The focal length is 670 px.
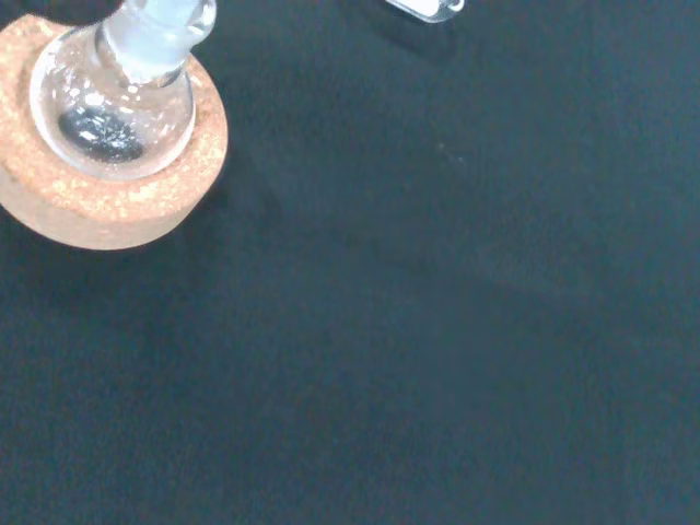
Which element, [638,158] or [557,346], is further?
[638,158]

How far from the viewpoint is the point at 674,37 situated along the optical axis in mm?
481

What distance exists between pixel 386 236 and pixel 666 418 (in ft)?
0.611

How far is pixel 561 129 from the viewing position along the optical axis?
0.385 m

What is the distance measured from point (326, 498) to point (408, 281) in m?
0.099

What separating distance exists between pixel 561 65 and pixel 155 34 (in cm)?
29.1

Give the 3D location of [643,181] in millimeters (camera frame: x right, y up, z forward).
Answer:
(177, 50, 410)

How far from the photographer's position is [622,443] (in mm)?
334

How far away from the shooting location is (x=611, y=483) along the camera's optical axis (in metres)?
0.322

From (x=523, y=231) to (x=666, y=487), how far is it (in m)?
0.148

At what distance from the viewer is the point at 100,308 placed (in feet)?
0.746

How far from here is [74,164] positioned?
0.205 metres

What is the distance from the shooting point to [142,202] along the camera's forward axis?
21.3 cm

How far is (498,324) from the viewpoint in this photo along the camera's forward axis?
0.316 metres

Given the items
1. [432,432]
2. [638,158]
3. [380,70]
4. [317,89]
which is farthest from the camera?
[638,158]

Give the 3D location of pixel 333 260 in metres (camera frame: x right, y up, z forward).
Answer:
(-0.008, 0.001, 0.280)

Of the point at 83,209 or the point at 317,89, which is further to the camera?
the point at 317,89

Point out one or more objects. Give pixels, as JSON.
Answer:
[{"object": "clear glass round-bottom flask", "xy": [113, 109]}]
